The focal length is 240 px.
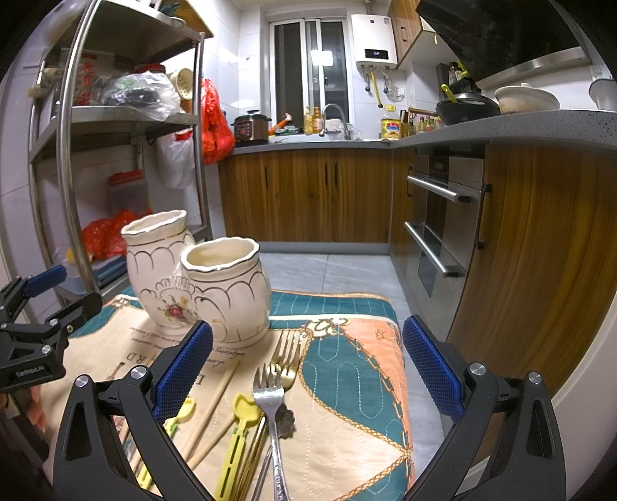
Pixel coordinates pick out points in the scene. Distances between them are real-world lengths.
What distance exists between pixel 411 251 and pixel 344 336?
3.077 ft

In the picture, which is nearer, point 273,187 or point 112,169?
point 112,169

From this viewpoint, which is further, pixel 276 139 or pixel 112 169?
pixel 276 139

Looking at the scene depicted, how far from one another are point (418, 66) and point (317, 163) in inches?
48.40

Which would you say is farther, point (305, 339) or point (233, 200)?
point (233, 200)

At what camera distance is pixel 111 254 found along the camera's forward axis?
460 millimetres

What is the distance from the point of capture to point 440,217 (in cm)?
69.3

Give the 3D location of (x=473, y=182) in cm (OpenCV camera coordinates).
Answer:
(40.0, -17.7, 45.8)

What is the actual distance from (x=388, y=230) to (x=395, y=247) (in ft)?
0.67

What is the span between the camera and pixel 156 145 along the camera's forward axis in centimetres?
84.8

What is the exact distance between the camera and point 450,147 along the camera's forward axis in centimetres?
59.1

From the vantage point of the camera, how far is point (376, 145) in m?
1.33

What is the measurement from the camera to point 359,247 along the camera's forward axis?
1644mm

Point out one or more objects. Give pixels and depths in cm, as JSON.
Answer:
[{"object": "forks", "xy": [276, 380], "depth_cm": 17.7}]

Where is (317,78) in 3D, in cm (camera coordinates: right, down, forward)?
(7.9, -164.4, 177.1)

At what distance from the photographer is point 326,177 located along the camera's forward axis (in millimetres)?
1487

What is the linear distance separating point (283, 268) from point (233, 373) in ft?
4.41

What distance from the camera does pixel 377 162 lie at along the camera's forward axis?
1.40 m
